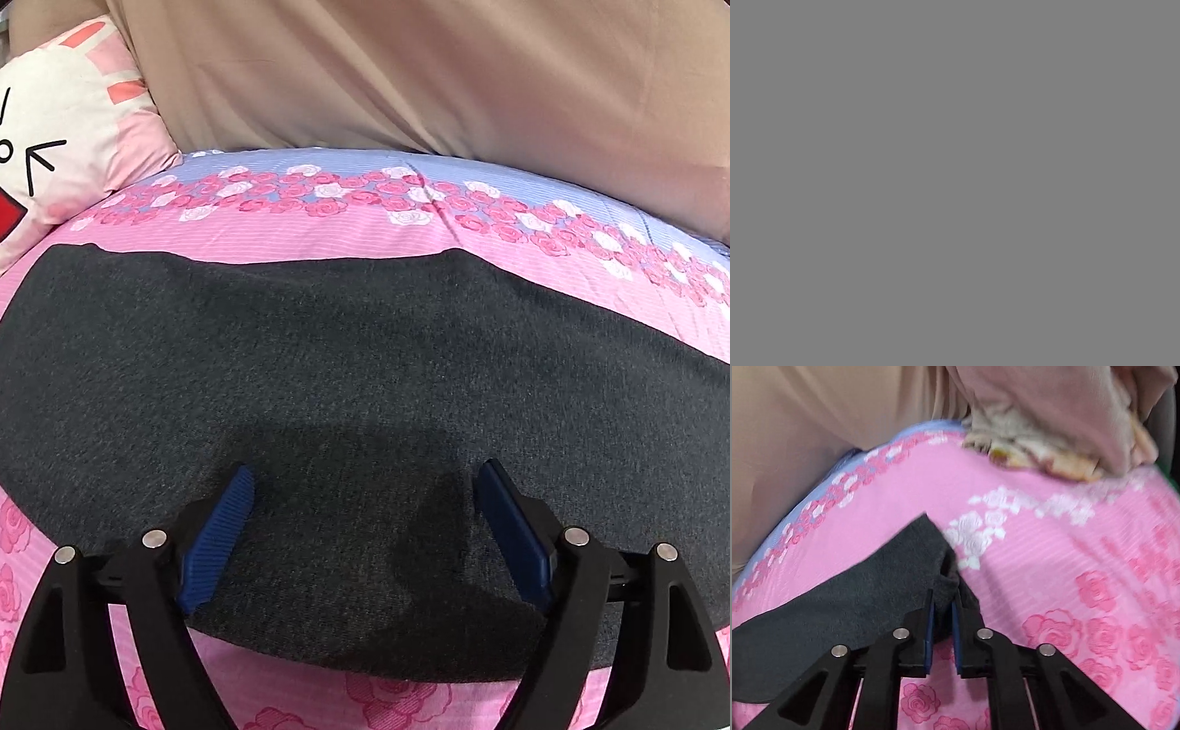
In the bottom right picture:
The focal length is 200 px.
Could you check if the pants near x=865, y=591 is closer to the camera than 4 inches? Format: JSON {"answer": false}
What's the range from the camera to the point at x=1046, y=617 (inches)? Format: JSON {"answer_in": 4.7}
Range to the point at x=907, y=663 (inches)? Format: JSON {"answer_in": 2.6}
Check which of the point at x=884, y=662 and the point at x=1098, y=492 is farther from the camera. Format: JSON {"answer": "point at x=1098, y=492"}
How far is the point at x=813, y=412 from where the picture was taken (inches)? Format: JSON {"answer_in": 9.9}
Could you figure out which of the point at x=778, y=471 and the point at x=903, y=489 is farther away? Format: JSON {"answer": "point at x=778, y=471"}
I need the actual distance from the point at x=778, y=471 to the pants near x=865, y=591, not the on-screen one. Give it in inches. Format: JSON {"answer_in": 15.4}
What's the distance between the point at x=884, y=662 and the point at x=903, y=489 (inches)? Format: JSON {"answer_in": 9.1}
